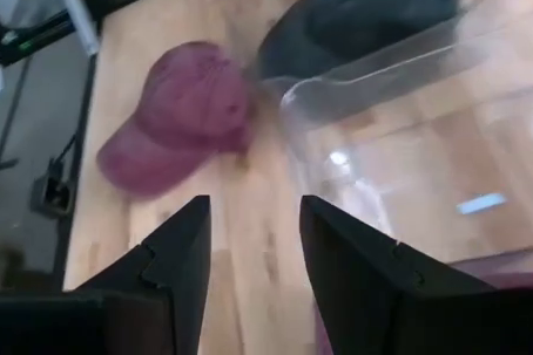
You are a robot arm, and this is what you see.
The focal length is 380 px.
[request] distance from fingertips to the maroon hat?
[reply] About 0.327 metres.
